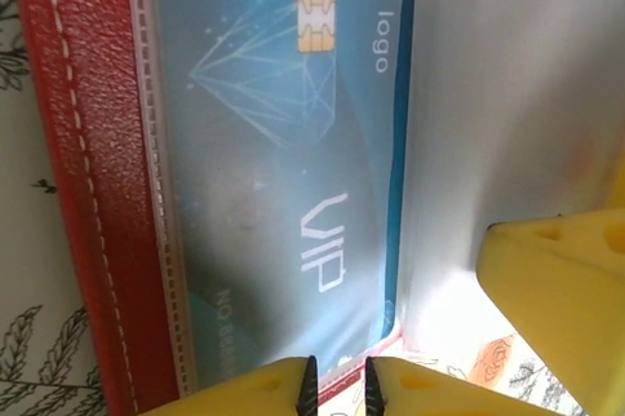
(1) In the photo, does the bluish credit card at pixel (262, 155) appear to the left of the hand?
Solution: yes
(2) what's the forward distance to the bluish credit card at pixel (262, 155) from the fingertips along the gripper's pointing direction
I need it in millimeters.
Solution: roughly 9 millimeters
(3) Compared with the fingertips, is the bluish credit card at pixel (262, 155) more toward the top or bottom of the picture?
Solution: top
